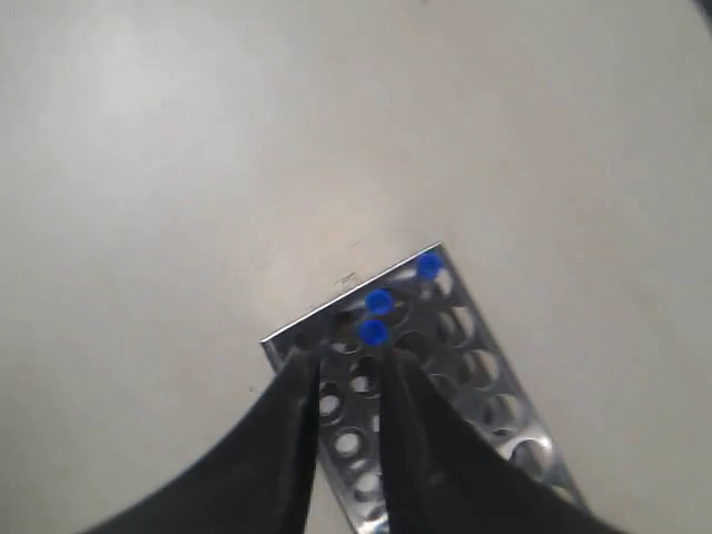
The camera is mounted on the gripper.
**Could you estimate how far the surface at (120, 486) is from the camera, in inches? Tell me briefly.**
The surface at (120, 486) lies at roughly 14 in from the camera.

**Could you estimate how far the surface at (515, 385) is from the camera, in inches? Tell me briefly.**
The surface at (515, 385) lies at roughly 12 in from the camera.

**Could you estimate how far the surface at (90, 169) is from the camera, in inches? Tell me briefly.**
The surface at (90, 169) lies at roughly 15 in from the camera.

